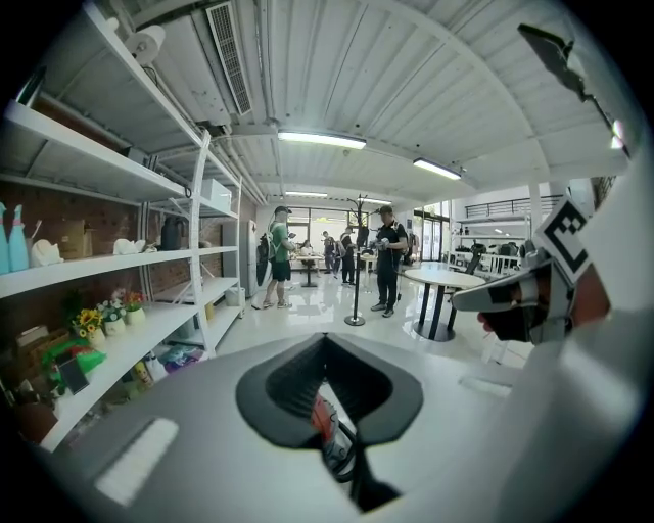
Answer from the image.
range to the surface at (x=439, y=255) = 5.1 meters
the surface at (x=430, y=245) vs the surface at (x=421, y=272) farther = The surface at (x=430, y=245)
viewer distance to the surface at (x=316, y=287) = 3.7 meters
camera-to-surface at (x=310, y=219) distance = 5.0 meters
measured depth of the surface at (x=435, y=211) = 4.9 meters
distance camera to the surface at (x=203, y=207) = 1.2 meters
